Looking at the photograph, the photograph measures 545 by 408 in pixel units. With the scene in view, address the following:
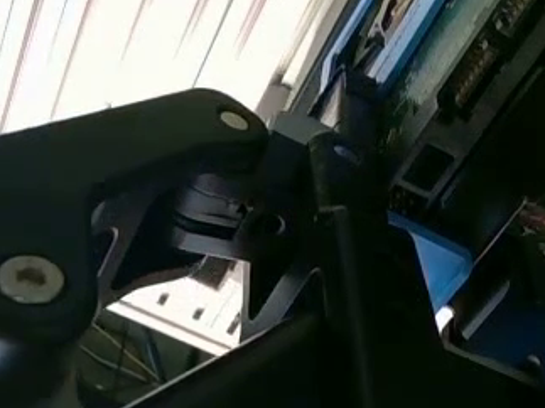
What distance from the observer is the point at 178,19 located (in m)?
0.554

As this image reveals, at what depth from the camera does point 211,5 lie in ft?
1.779

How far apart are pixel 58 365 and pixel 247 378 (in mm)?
20

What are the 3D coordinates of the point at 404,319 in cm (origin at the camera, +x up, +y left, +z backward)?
(-1.5, -1.7, -8.4)

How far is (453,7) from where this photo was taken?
0.127 metres

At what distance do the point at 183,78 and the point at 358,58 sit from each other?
1.385 ft

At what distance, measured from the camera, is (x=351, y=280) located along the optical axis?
8.7cm

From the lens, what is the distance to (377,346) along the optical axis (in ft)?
0.256

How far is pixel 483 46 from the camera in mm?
111

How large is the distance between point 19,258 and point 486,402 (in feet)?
0.193

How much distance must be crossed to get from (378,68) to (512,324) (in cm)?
7.0

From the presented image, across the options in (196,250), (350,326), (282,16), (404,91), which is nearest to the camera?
(350,326)

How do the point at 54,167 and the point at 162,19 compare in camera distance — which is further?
the point at 162,19

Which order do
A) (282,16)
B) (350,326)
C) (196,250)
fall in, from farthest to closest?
(282,16)
(196,250)
(350,326)

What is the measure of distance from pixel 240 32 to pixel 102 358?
5.544 ft

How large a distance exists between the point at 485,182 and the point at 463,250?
1.4 cm

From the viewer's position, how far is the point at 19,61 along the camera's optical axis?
605 mm

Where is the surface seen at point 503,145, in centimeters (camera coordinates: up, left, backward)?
(1.0, -4.2, -11.6)

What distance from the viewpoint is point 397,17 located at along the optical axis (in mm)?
163

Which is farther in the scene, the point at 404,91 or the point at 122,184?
the point at 404,91

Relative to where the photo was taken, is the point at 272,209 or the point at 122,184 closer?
the point at 122,184

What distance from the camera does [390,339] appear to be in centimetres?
8.0

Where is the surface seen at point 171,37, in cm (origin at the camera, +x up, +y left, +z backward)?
(13.8, 8.2, -56.4)
